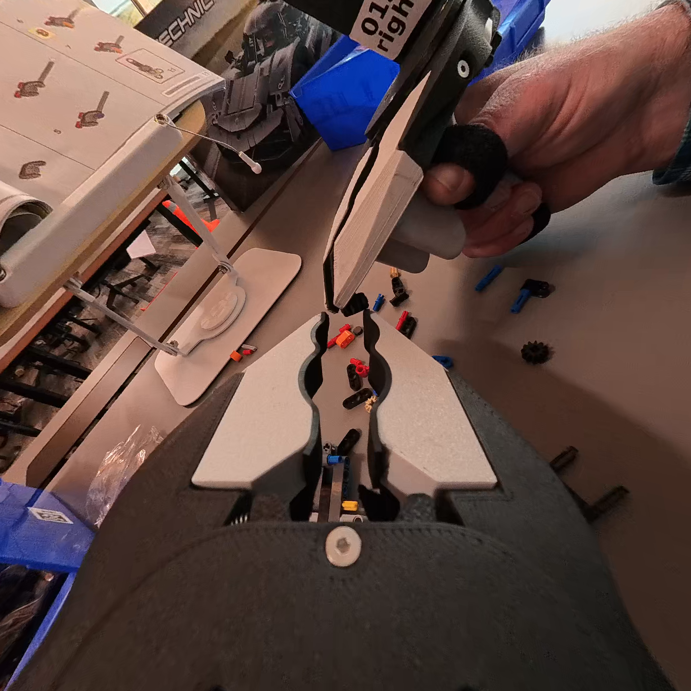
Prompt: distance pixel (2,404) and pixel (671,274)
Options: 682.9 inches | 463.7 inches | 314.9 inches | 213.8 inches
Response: 213.8 inches

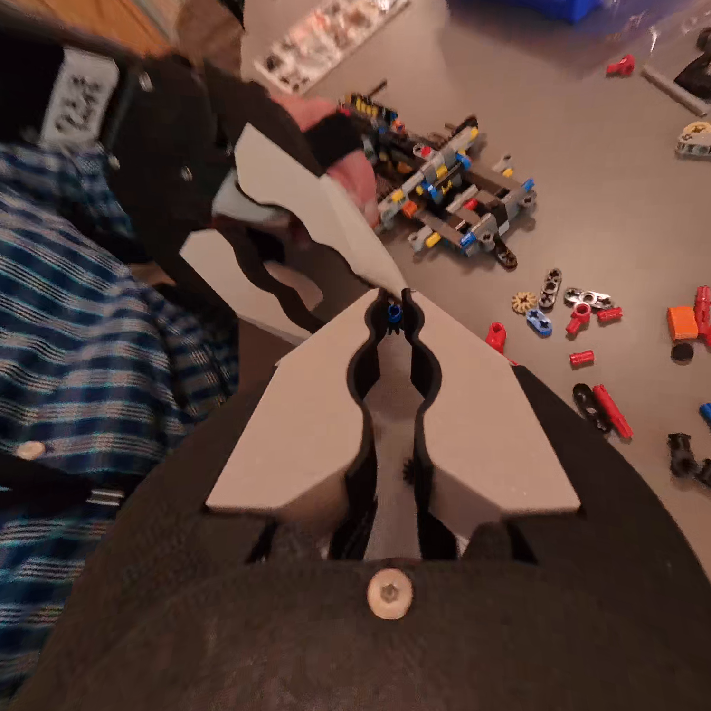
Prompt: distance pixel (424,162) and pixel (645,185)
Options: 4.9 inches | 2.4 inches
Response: 4.9 inches

